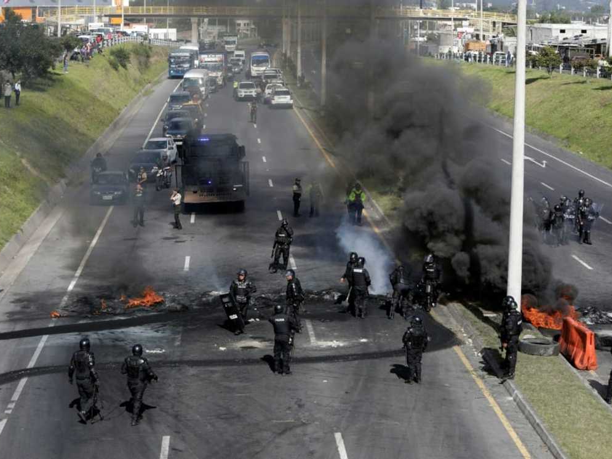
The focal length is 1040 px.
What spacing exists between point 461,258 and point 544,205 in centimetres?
1043

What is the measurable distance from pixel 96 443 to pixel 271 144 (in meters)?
43.5

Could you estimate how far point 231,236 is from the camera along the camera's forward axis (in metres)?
37.2

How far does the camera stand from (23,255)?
115 feet

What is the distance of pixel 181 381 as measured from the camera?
21.5 m

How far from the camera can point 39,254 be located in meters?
34.9

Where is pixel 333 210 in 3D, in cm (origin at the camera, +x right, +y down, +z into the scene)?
(109, -76, 4180)

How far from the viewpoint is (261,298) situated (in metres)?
28.5

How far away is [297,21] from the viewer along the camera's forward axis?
128 feet

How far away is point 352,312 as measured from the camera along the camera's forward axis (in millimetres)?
26818

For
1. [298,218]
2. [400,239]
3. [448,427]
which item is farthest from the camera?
[298,218]

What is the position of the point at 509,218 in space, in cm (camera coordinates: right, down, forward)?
(537, -30, 2734)

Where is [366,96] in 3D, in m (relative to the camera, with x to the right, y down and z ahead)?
(2.33, -5.11, 40.04)

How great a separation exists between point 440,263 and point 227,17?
1273 cm

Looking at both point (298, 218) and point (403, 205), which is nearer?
point (403, 205)

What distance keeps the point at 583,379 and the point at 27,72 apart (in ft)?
173

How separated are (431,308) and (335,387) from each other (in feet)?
22.8

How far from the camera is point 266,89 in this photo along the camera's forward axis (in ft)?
261

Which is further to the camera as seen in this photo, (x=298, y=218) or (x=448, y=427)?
(x=298, y=218)

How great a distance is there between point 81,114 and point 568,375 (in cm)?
4975

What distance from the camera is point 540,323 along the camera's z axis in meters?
25.9

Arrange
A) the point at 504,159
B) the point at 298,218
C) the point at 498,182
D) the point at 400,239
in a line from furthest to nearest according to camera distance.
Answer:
the point at 504,159 → the point at 298,218 → the point at 400,239 → the point at 498,182

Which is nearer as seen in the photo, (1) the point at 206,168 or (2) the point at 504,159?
(1) the point at 206,168
